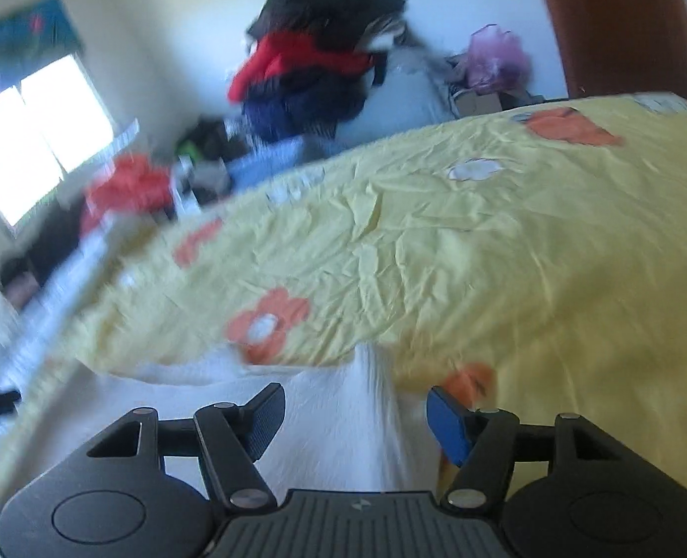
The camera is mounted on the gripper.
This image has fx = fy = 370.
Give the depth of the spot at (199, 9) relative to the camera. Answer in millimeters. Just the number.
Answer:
1916
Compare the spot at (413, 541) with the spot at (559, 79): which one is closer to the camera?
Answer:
spot at (413, 541)
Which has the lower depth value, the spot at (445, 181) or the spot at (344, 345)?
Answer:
spot at (344, 345)
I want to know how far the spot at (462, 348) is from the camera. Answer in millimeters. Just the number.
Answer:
212
